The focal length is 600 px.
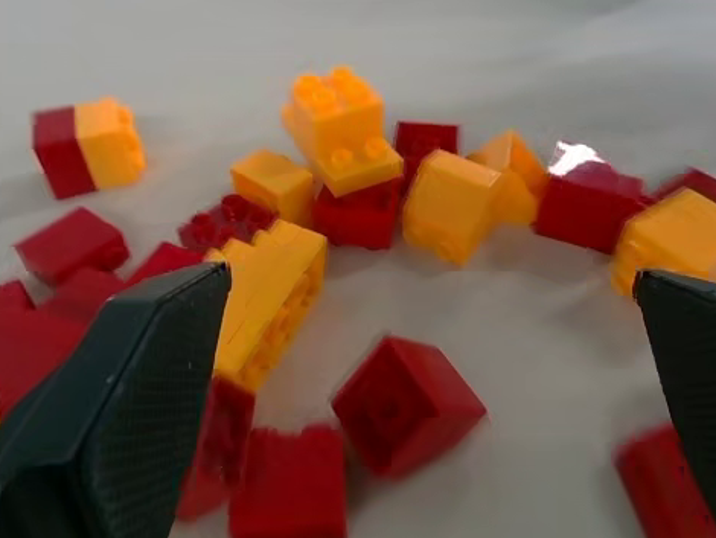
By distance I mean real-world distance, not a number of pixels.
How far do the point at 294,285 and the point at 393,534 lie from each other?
7.9cm

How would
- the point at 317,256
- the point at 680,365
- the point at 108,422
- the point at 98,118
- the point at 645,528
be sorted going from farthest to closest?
the point at 98,118, the point at 317,256, the point at 645,528, the point at 680,365, the point at 108,422

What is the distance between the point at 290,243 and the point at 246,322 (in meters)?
0.04

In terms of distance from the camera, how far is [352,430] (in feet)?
0.58

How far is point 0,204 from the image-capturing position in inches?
11.24

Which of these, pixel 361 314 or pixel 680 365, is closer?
pixel 680 365

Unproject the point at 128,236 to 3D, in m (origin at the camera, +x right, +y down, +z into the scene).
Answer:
(-0.099, -0.014, 0.266)

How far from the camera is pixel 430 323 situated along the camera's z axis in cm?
22.0

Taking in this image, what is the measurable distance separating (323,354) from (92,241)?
101mm

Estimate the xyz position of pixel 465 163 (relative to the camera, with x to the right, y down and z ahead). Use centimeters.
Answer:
(4.2, -4.1, 23.4)

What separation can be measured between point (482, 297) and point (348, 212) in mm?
61

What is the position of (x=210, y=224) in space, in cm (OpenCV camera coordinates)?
(-5.5, -1.7, 22.7)

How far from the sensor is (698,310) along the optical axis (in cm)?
8.2

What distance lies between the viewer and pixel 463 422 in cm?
17.3

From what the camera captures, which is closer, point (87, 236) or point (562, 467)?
point (562, 467)

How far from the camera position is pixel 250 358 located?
18.0 cm

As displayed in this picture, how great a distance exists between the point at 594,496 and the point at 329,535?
0.08 metres

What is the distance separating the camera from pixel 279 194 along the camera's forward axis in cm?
23.1

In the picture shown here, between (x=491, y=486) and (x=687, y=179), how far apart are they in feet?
0.50

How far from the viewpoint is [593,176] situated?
0.23m

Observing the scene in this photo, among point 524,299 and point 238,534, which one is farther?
point 524,299

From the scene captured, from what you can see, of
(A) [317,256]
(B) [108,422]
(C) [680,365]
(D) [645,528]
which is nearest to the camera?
(B) [108,422]

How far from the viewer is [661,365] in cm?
9.3
